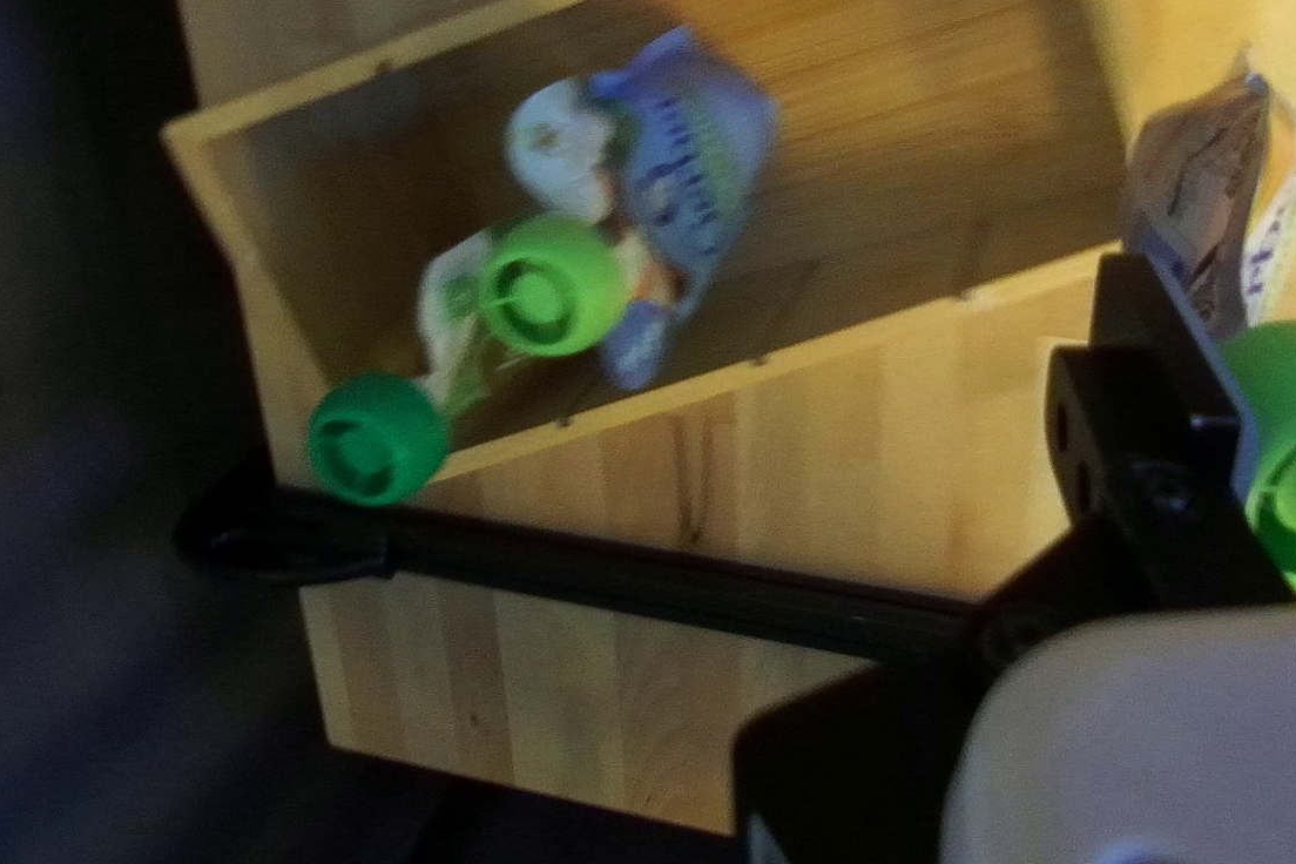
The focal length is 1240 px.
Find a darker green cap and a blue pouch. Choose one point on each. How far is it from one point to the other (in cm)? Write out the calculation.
Darker green cap: at (379, 439), depth ≈ 30.2 cm
Blue pouch: at (690, 160), depth ≈ 35.8 cm
Difference in the image plane ≈ 10.1 cm
Depth difference = 35.8 - 30.2 = 5.6 cm
Straight-line distance = sqrt(difference in the image plane^2 + depth difference^2) = sqrt(10.1^2 + 5.6^2) = 11.5 cm
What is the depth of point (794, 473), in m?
0.482
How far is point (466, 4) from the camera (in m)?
0.437
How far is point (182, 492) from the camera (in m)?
0.688
